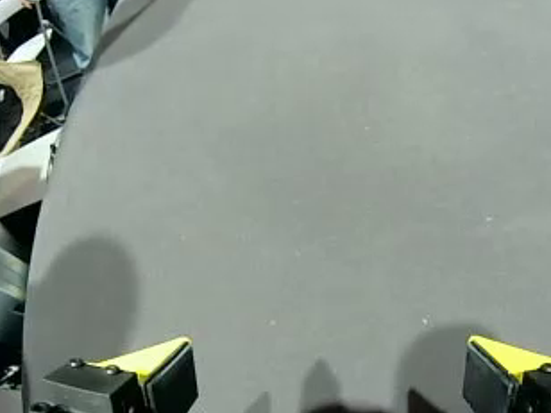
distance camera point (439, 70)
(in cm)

Depth: 32 centimeters.

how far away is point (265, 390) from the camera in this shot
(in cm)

Around 22 centimeters.

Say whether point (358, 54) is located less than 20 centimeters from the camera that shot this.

No.

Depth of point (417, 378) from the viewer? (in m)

Close to 0.20 meters.

